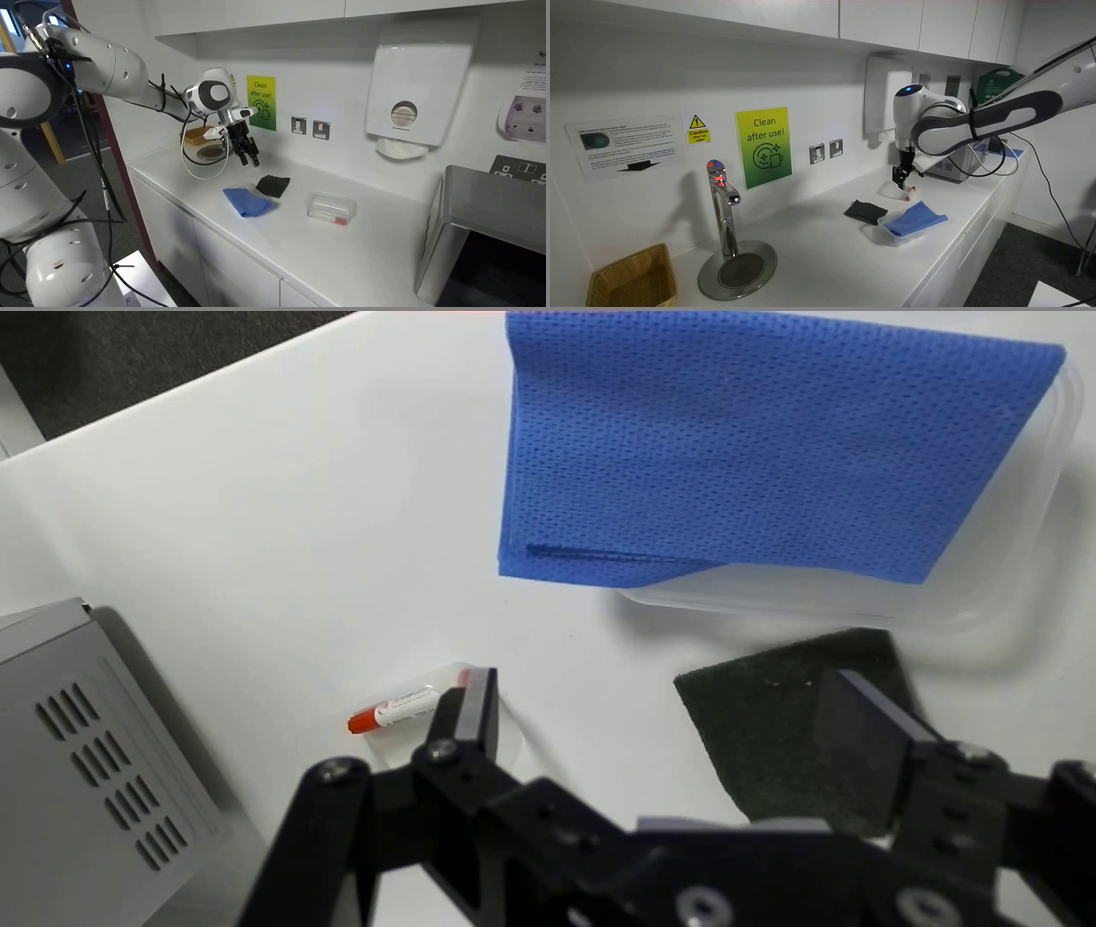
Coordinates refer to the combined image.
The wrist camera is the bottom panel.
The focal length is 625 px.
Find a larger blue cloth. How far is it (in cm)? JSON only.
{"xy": [754, 442], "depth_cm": 25.4}
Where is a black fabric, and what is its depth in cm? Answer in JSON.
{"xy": [796, 714], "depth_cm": 36.0}
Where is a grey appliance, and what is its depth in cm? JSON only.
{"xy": [87, 758], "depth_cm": 52.9}
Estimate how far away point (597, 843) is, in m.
0.086
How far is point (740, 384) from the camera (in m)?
0.235
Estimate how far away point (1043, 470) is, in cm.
27.9
